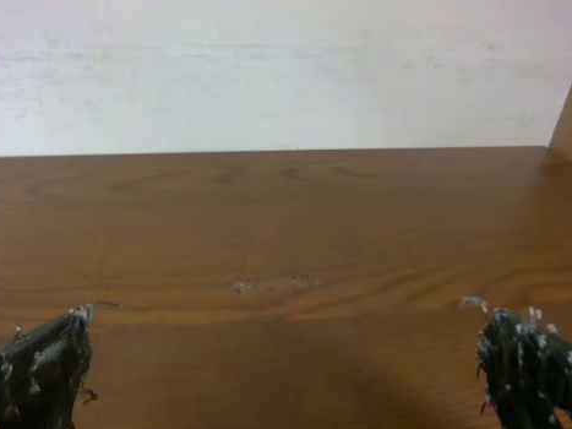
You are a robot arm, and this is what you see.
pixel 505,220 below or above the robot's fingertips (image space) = above
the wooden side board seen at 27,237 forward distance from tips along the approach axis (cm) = 29.7
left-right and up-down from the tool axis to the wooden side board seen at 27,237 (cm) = left: 26.7 and down: 13.1
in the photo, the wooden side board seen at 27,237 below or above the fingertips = above
